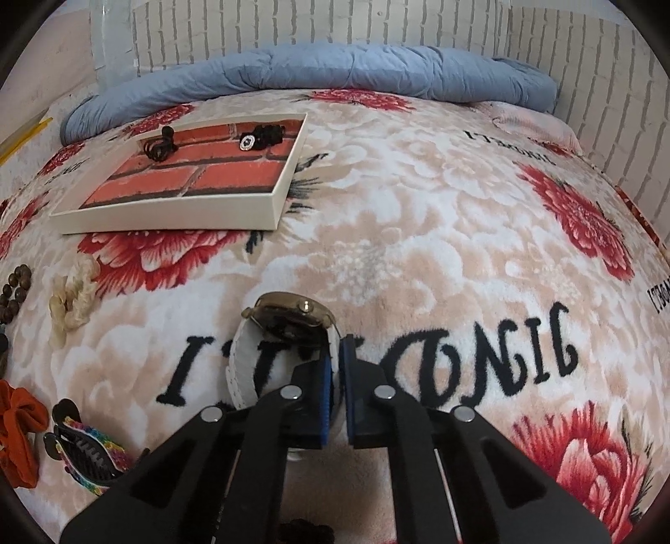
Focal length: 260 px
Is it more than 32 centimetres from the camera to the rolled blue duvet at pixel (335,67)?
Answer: yes
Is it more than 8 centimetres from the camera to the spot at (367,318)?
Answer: yes
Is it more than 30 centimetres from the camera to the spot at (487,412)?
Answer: no
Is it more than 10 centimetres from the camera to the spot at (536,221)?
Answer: yes
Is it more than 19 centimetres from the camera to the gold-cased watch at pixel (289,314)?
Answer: no
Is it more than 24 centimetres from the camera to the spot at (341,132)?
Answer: yes
